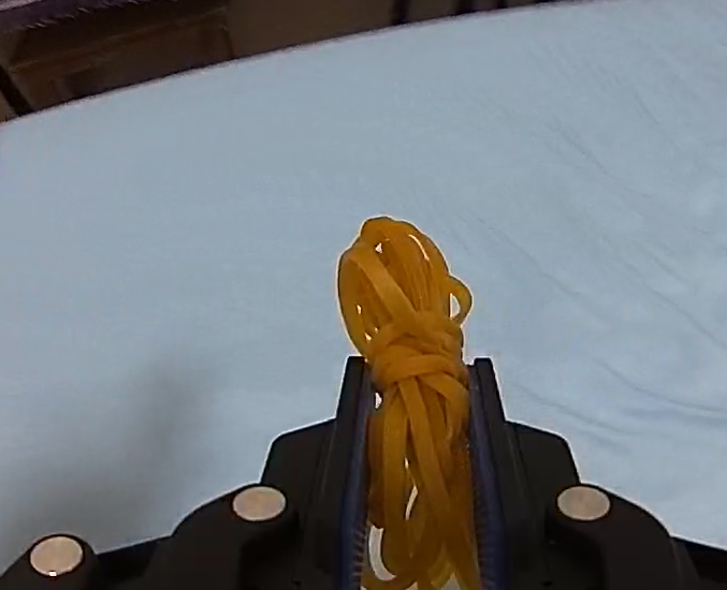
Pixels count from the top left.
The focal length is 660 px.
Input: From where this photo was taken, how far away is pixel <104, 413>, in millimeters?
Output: Pixel <104, 413> sits about 369 mm away.
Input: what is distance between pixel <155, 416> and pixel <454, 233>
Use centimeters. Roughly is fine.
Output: That's roughly 22 cm.
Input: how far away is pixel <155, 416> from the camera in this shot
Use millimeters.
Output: Maybe 366 mm.
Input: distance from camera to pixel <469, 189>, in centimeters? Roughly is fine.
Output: About 46 cm.
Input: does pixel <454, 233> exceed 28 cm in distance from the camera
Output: yes
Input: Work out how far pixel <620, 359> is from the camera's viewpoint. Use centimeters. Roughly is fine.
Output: 36 cm.
